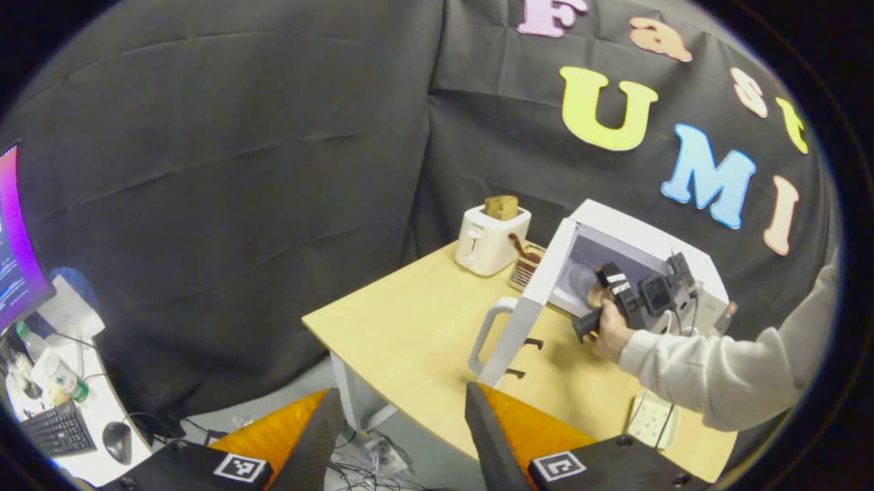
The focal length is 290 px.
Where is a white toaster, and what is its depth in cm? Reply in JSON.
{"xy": [486, 254], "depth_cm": 76.3}
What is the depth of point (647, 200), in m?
0.729
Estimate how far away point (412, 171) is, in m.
1.146
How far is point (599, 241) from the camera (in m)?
0.539
